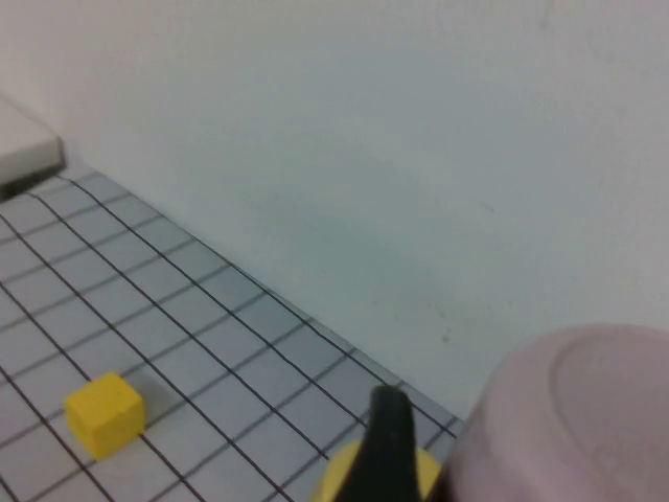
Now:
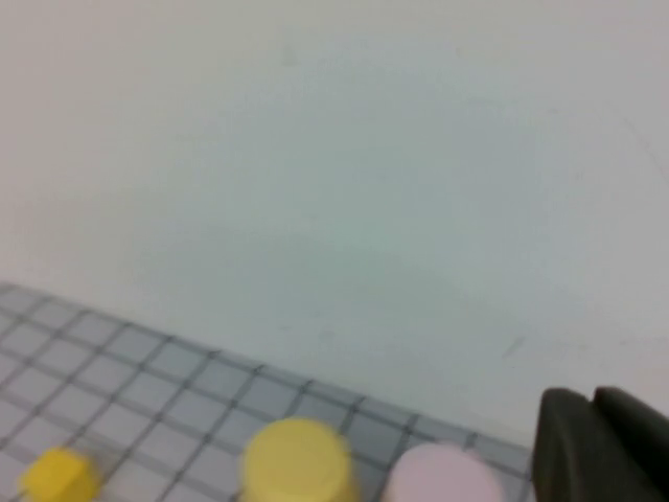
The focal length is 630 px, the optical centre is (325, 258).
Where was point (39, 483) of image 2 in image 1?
[89, 405]
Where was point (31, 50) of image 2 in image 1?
out of view
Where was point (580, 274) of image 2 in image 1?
out of view
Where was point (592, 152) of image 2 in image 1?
out of view
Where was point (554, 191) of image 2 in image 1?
out of view
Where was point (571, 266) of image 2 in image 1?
out of view
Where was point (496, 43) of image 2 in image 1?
out of view
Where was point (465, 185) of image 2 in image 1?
out of view
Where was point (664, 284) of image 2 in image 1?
out of view
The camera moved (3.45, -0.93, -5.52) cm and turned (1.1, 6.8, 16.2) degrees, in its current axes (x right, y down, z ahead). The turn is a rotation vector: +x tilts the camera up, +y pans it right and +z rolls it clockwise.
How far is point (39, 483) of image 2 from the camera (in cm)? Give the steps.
Same point in image 1: (89, 405)
Lens distortion: small
Without the rotation = (89, 405) rotated by (-1.1, -6.8, -16.2) degrees = (55, 500)
Shift in y = 500 - 483 = 17 px
Pixels from centre = 500 - 258 = 242 px
Depth = (focal length · move down - pixels from centre · move ahead) / shift = (630 · (-0.93) - 242 · (-5.52)) / 17 = (-585.9 - (-1335.84)) / 17 = 749.94 / 17 = 44.1 cm
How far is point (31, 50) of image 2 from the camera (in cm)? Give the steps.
Same point in image 1: out of view, so can't triangulate
Depth ≈ 44.1 cm
